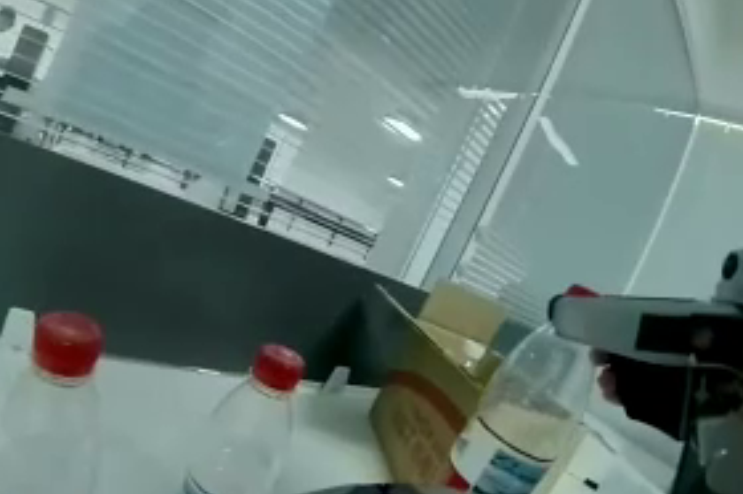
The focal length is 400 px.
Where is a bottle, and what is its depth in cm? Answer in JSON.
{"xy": [240, 463], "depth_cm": 24.0}
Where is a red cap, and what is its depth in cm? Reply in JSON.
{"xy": [67, 346], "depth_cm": 15.4}
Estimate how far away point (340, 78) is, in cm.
62.6
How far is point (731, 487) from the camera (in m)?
0.17
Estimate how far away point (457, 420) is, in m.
0.50
